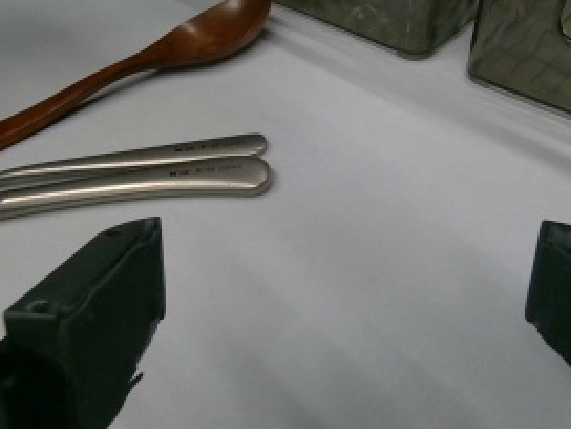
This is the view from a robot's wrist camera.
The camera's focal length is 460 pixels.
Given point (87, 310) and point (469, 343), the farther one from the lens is point (469, 343).
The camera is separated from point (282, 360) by 5.3 inches.
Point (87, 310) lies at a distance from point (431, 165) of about 5.6 inches.
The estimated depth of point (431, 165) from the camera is 6.9 inches.
